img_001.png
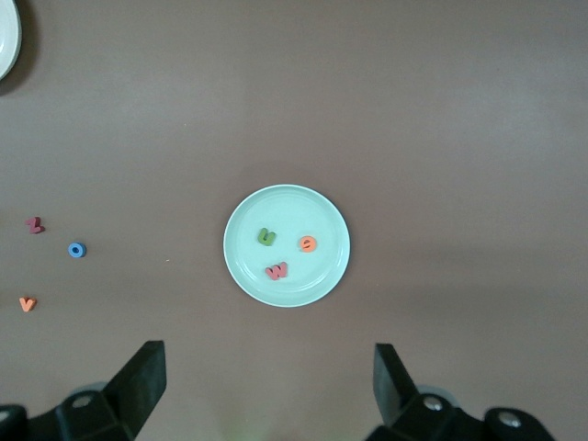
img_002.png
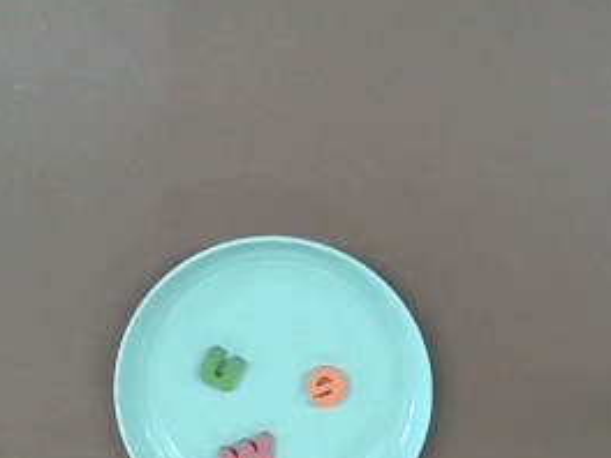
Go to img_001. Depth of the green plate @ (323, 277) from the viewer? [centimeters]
57.6
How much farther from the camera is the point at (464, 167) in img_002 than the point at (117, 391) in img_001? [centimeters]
44.6
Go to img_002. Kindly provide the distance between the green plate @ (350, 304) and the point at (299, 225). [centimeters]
5.9
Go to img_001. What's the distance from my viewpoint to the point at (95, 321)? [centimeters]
62.0
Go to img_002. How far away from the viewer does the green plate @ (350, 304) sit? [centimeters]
56.0
